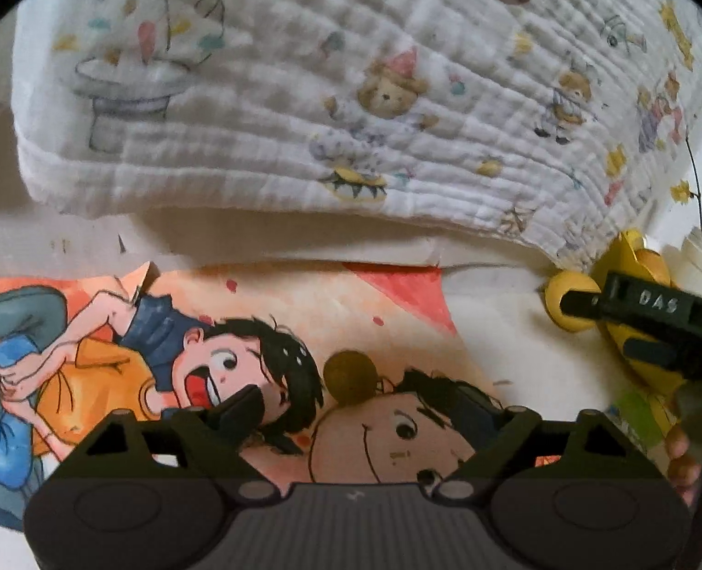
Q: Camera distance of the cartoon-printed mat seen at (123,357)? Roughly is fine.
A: 6 in
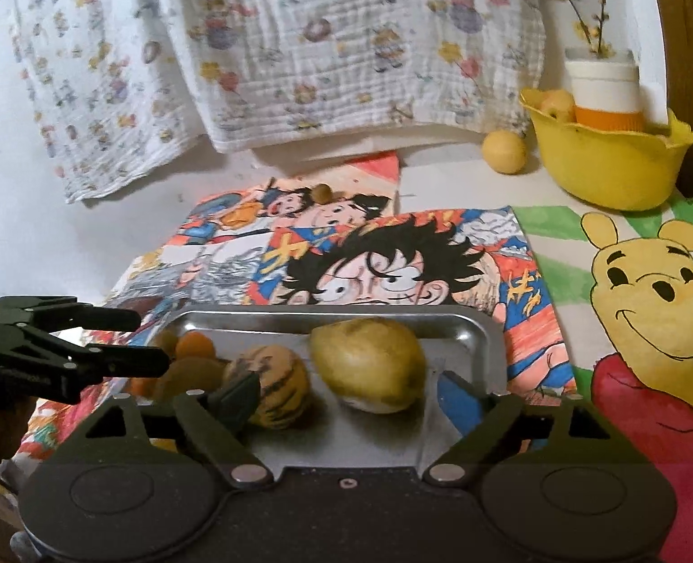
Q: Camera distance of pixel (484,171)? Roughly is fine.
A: 16 in
